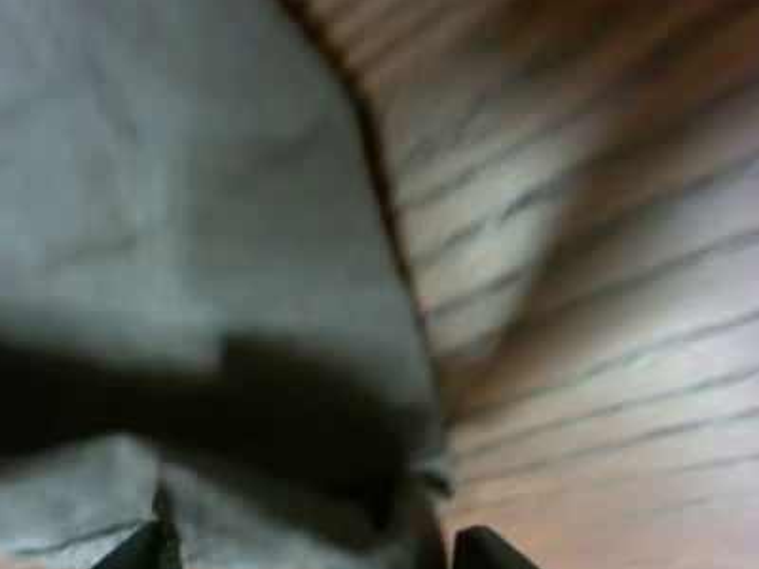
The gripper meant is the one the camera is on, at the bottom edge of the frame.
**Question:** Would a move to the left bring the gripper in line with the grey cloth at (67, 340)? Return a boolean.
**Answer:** true

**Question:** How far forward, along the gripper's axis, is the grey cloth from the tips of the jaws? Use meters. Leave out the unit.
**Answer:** 0.020

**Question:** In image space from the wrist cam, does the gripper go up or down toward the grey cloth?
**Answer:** up

